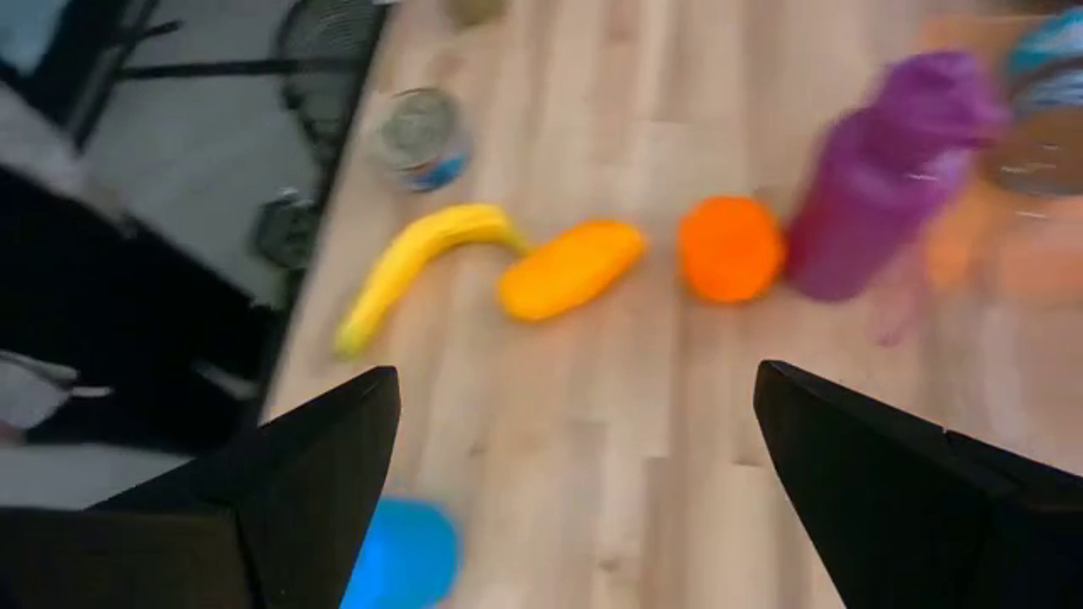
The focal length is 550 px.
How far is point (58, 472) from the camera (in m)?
1.393
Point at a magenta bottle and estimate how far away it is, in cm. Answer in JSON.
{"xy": [892, 168], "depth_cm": 26.5}
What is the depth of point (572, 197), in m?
0.467
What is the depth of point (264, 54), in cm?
191.3
